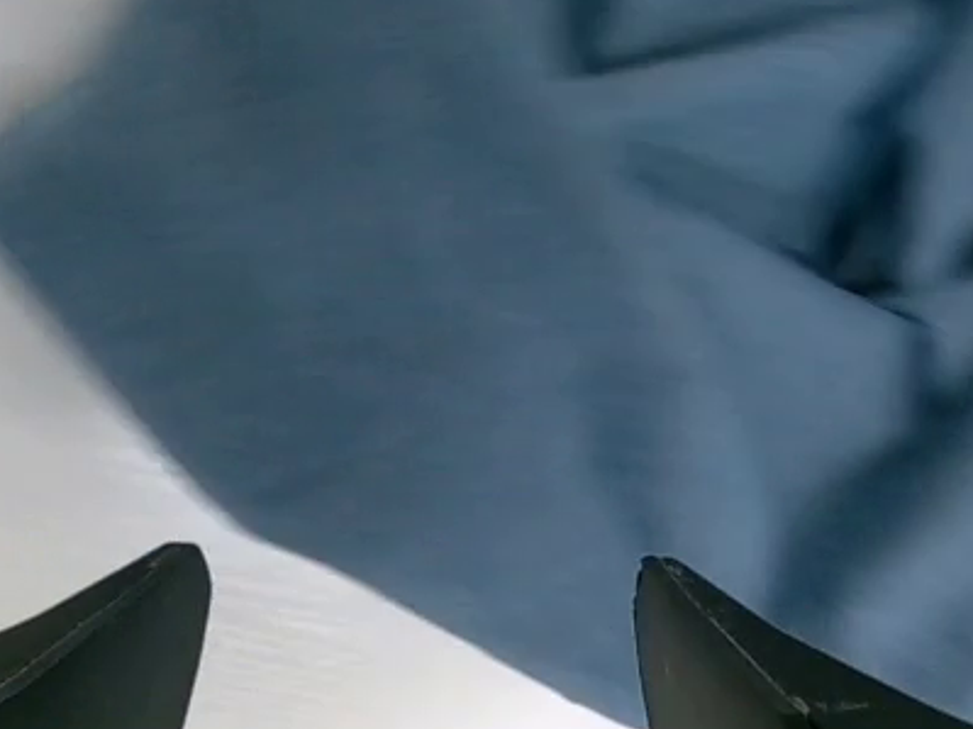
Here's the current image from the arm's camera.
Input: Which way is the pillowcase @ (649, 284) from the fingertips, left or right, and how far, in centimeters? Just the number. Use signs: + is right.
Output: 5.7
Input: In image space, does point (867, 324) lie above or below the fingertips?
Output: above
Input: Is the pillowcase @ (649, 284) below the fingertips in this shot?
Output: no
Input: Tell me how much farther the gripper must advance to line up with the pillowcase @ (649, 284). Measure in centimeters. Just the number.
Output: 11.7
